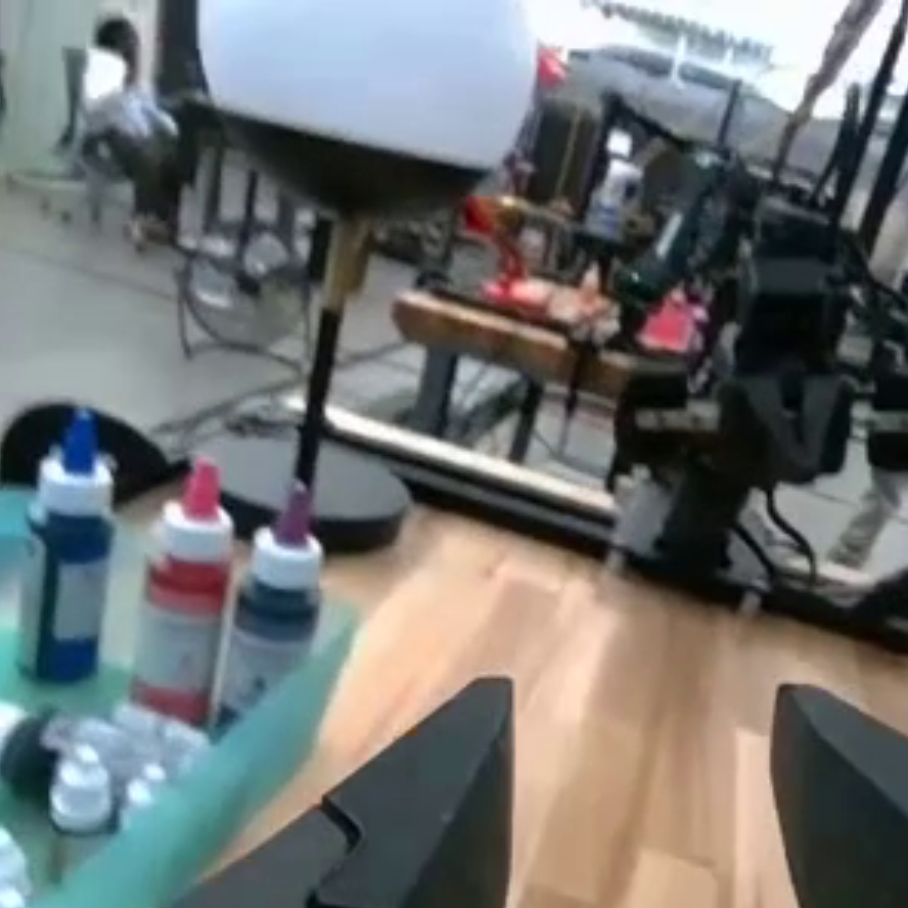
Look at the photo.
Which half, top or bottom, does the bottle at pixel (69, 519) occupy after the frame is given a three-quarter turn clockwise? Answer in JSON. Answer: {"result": "bottom"}
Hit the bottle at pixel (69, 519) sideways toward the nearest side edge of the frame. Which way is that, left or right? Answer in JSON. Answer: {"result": "left"}
